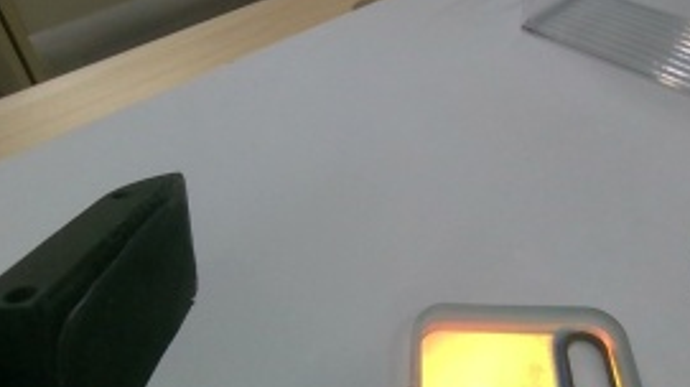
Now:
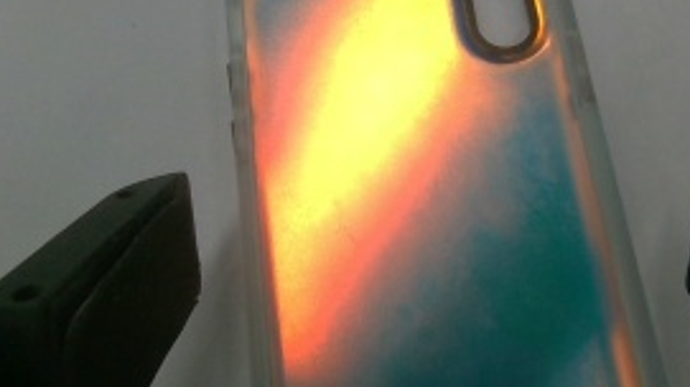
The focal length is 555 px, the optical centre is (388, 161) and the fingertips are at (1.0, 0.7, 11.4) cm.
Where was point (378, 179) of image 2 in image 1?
out of view
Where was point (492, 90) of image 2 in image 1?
out of view
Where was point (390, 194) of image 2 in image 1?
out of view
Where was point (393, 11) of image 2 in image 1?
[517, 370]
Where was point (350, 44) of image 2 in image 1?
out of view
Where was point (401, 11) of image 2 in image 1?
[522, 371]
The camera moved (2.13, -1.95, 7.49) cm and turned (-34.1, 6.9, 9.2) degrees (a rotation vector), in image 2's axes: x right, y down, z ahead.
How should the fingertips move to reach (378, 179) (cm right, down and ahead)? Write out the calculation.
In image 1: out of view, so can't triangulate
Estimated depth ≈ 11.9 cm
Right of the camera = (x − centre x) × depth ÷ focal length = (378 − 388) × 11.9 ÷ 555 = -0.2 cm
Down from the camera = (y − centre y) × depth ÷ focal length = (179 − 161) × 11.9 ÷ 555 = 0.4 cm
From the fingertips = (right, down, depth) − fingertips = (-0.2, 0.4, 11.9) − (1.0, 0.7, 11.4) = (-1.2, -0.3, 0.5) cm
Between the fingers? maybe
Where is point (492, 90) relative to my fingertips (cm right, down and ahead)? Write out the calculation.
In image 1: out of view, so can't triangulate
Estimated depth ≈ 12.5 cm
Right of the camera = (x − centre x) × depth ÷ focal length = (492 − 388) × 12.5 ÷ 555 = 2.3 cm
Down from the camera = (y − centre y) × depth ÷ focal length = (90 − 161) × 12.5 ÷ 555 = -1.6 cm
From the fingertips = (right, down, depth) − fingertips = (2.3, -1.6, 12.5) − (1.0, 0.7, 11.4) = (1.3, -2.3, 1.1) cm
Between the fingers? no
